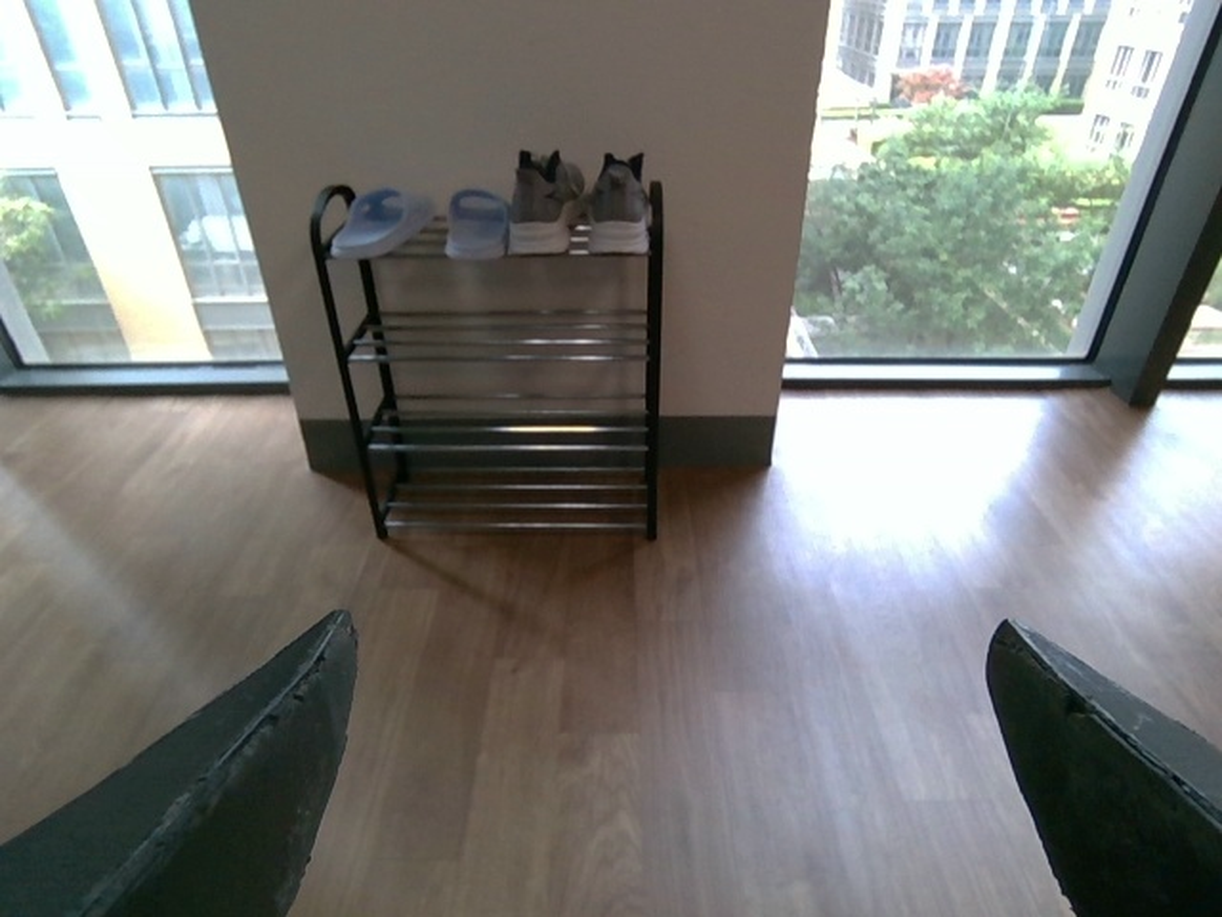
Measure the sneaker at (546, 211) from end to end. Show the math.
Physical size ≈ 14.2 cm
Endpoints: (544, 252), (549, 157)
Size in pixels = sqrt((549 - 544)^2 + (252 - 157)^2) = 95 px
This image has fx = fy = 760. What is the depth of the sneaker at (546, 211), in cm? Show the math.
Distance = focal length * physical size / size in pixels = 760 * 14.2 / 95 = 113.6 cm
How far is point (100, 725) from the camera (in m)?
0.993
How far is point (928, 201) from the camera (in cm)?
169.8
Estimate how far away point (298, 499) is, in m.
1.422
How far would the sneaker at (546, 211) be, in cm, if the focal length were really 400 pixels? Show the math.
Distance = focal length * physical size / size in pixels = 400 * 14.2 / 95 = 59.8 cm
